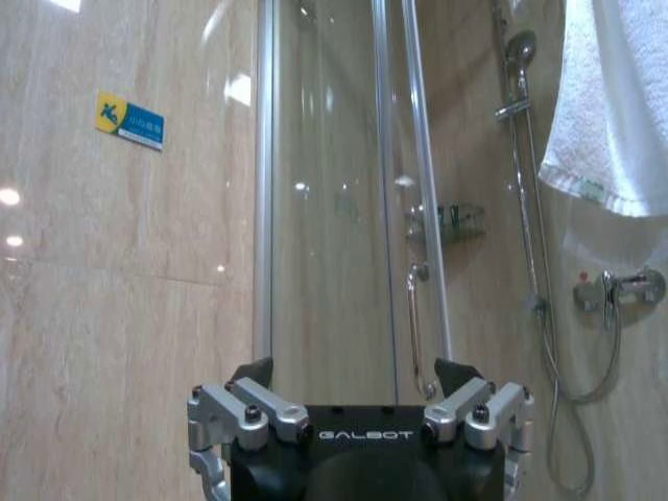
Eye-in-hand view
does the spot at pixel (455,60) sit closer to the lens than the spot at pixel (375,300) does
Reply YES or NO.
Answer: NO.
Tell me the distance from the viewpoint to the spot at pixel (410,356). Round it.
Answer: 51 cm.
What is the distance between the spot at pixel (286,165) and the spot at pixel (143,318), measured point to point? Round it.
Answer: 42 cm.
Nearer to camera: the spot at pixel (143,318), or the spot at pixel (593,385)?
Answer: The spot at pixel (143,318).
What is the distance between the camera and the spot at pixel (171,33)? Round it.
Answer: 80 cm.
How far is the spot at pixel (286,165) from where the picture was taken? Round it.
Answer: 88 cm.
